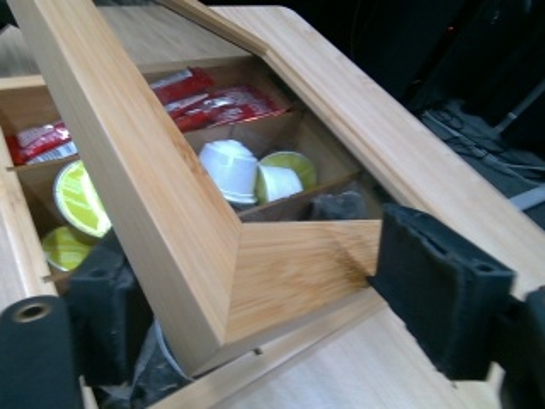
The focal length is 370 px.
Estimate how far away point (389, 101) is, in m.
0.495
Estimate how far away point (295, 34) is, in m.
0.549
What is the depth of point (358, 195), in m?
0.244
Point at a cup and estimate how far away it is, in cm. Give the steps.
Pixel: (229, 162)
Endpoints: (216, 141), (254, 200)
Apparent size = √((254 − 216)² + (200 − 141)²) = 70 px
Real size ≈ 4.6 cm
Depth = focal length × real size ÷ apparent size = 370 × 4.6 ÷ 70 = 24.3 cm
